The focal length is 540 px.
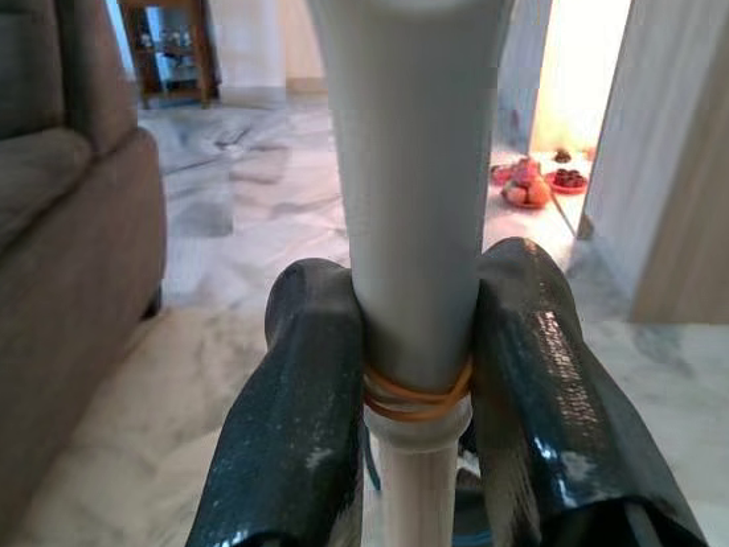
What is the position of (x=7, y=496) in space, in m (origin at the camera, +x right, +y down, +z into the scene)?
(-0.515, 0.321, 0.798)

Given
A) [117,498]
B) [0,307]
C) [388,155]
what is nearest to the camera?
[388,155]

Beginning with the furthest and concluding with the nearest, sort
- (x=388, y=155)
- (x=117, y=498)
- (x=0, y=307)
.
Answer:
(x=117, y=498) → (x=0, y=307) → (x=388, y=155)

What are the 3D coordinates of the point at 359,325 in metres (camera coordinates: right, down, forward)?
(-0.001, 0.008, 0.081)

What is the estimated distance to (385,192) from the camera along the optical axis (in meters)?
0.069

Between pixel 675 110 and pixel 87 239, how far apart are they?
3.778 feet

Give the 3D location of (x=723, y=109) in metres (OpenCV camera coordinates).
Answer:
(0.658, -0.302, 0.967)

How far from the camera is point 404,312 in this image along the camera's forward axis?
0.080 meters

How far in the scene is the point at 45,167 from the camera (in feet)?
2.825

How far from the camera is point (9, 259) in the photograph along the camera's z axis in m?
0.813

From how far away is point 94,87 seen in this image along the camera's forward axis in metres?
0.985

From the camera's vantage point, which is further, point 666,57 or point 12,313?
point 666,57

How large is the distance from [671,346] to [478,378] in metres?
1.341

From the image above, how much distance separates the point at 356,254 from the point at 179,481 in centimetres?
103.3

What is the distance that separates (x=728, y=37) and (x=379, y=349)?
3.647ft

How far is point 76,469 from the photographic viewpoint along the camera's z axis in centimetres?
100.8

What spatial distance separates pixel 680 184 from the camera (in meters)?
1.073

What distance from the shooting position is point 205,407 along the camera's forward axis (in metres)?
1.127

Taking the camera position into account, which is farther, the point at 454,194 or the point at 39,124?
the point at 39,124

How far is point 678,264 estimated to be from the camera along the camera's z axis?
3.899ft

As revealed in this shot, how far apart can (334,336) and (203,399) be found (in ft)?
3.771

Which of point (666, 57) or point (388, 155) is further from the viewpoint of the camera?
point (666, 57)
